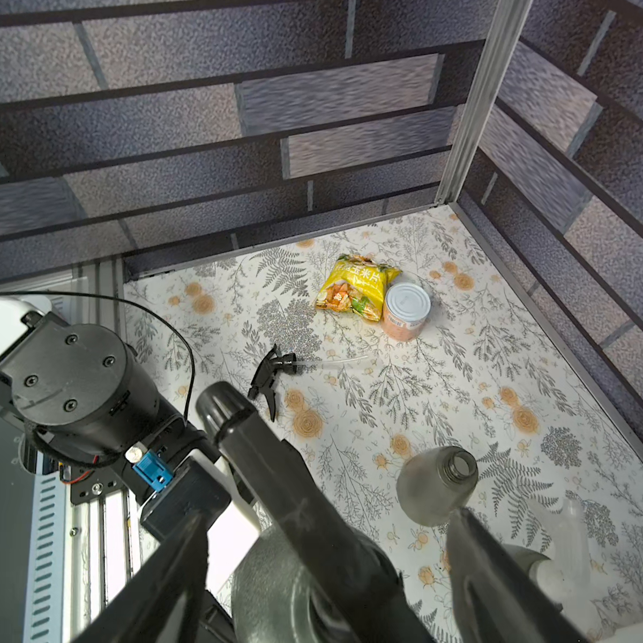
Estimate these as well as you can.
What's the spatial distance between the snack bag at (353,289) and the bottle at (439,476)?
roughly 0.328 m

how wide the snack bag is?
roughly 0.103 m

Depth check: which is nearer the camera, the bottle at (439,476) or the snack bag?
the bottle

